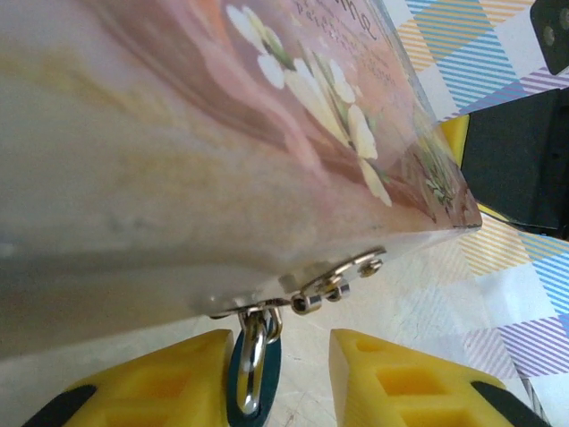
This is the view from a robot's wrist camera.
* **camera-nearest of point x=536, y=244 and point x=367, y=362:** point x=367, y=362
* **Euclidean point x=484, y=235–point x=367, y=362 (cm):** 59.1
* **range point x=548, y=147 to point x=500, y=43 (cm):** 49.3
* **foreground pick, point x=548, y=147 vs point x=291, y=135:** point x=291, y=135
* **point x=495, y=354 camera range (cm):** 44.6
* **depth reading for point x=500, y=43 (cm):** 53.2
